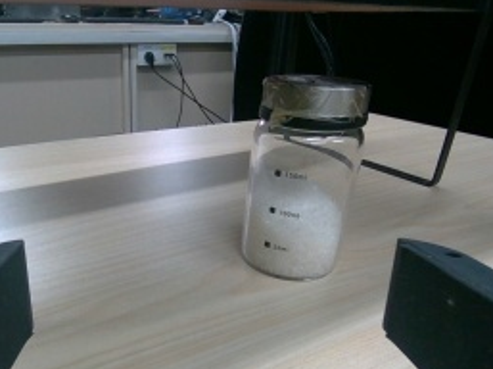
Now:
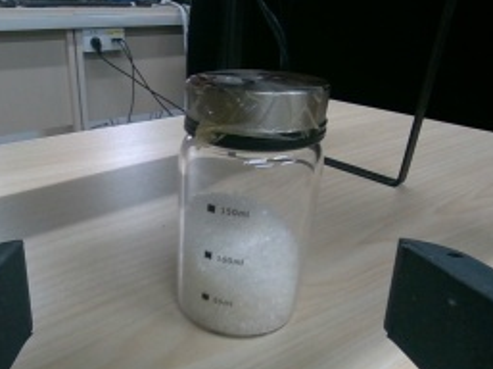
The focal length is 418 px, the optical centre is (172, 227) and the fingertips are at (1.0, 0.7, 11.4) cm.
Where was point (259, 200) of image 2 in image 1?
[315, 168]
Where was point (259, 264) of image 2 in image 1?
[311, 220]
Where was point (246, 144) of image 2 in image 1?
[307, 126]
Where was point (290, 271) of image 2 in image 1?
[335, 229]
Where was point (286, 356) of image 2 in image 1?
[329, 294]
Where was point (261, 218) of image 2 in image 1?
[316, 182]
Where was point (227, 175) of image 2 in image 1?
[290, 149]
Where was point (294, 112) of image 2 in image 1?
[344, 103]
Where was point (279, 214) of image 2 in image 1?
[330, 179]
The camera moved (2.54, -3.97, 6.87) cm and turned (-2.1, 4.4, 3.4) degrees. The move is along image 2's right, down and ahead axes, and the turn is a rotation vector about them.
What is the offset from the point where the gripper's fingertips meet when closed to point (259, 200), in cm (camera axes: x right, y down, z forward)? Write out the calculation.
In image 1: (315, 168)
Lens distortion: small
With the camera's turn undone = (315, 168) rotated by (2.1, -4.4, -3.4) degrees = (277, 146)
Parallax in y = 146 - 200 = -54 px
Pixels from centre = 146 - 227 = -81 px
Depth = (focal length * move down - pixels from centre * move ahead) / parallax = (418 * (-3.97) - (-81) * 6.87) / (-54) = (-1659.46 - (-556.47)) / (-54) = -1102.99 / (-54) = 20.4 cm
Right of the camera = (x - centre x) * depth / focal length = (259 - 172) * 20.4 / 418 = 4.2 cm
Down from the camera = (y - centre y) * depth / focal length = (200 - 227) * 20.4 / 418 = -1.3 cm
Offset = (right, down, depth) - fingertips = (4.2, -1.3, 20.4) - (1.0, 0.7, 11.4) = (3.2, -2.0, 9.0) cm
Between the fingers? no
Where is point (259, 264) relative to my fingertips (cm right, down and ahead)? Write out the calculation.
In image 1: (311, 220)
Lens distortion: small
With the camera's turn undone = (311, 220) rotated by (2.1, -4.4, -3.4) degrees = (275, 198)
Parallax in y = 198 - 264 = -66 px
Pixels from centre = 198 - 227 = -29 px
Depth = (focal length * move down - pixels from centre * move ahead) / parallax = (418 * (-3.97) - (-29) * 6.87) / (-66) = (-1659.46 - (-199.23)) / (-66) = -1460.23 / (-66) = 22.1 cm
Right of the camera = (x - centre x) * depth / focal length = (259 - 172) * 22.1 / 418 = 4.6 cm
Down from the camera = (y - centre y) * depth / focal length = (264 - 227) * 22.1 / 418 = 2.0 cm
Offset = (right, down, depth) - fingertips = (4.6, 2.0, 22.1) - (1.0, 0.7, 11.4) = (3.6, 1.3, 10.7) cm
Between the fingers? no
